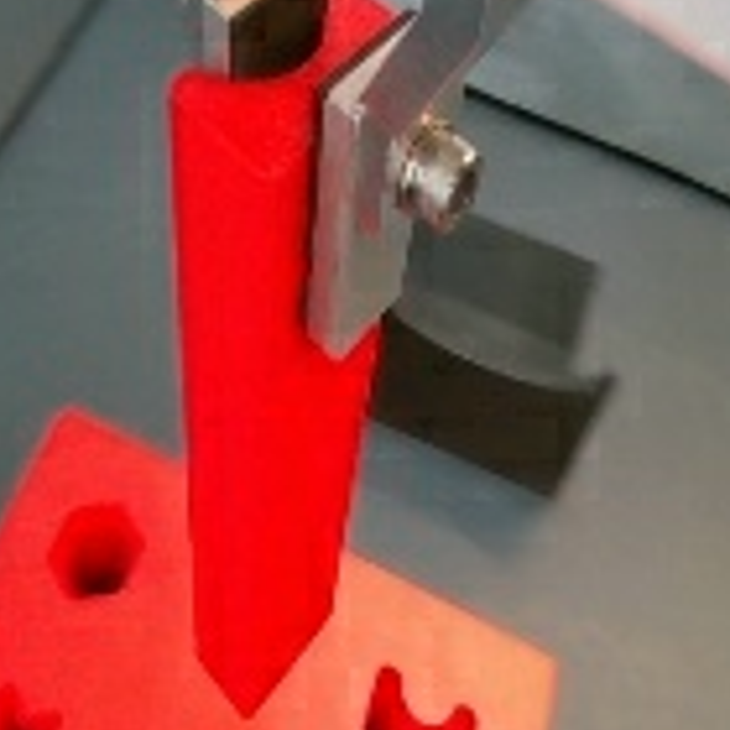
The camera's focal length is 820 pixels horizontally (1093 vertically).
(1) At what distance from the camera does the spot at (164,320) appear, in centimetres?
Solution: ~45.0cm
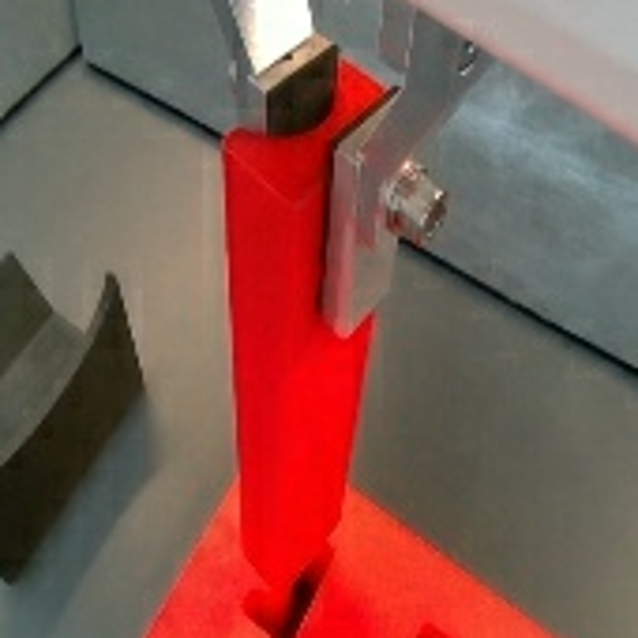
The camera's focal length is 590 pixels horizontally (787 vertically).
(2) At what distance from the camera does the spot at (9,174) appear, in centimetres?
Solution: ~45.0cm
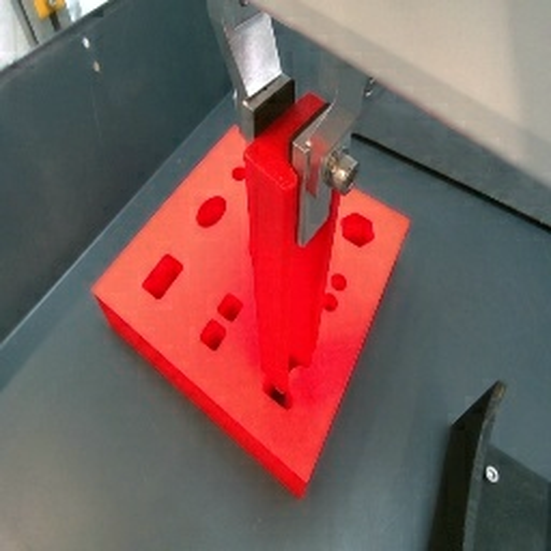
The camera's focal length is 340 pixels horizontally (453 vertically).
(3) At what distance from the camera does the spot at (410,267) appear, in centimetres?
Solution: ~38.3cm
